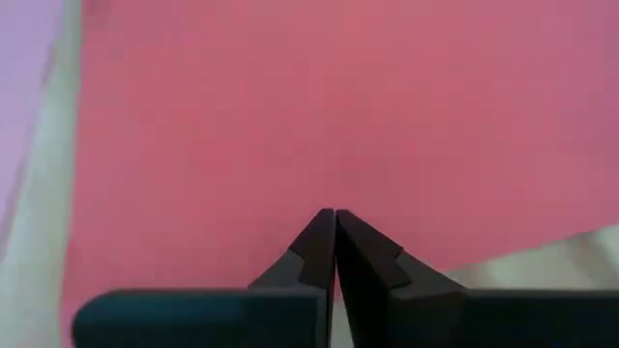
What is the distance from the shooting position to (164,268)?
0.369ft

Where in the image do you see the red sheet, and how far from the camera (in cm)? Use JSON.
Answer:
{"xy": [289, 115], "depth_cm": 13.6}

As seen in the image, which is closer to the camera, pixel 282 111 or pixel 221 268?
pixel 221 268

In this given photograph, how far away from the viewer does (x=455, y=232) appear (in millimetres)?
115

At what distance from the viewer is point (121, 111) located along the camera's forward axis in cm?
14.0

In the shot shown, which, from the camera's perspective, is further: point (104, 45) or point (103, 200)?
point (104, 45)

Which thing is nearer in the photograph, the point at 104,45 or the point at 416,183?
the point at 416,183

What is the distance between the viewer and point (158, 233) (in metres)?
0.118

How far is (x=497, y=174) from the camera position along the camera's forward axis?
12.2 cm

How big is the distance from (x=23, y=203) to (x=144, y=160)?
0.051m

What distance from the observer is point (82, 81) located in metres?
0.149

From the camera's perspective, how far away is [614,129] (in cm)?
12.9

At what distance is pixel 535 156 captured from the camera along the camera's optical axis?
12.5cm

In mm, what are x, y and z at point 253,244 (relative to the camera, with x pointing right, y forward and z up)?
(-20, 115, -26)

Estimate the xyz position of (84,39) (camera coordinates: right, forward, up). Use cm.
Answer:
(-11.7, 16.1, 7.0)

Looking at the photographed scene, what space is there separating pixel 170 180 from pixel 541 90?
0.162 metres

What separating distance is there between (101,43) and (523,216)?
0.208m
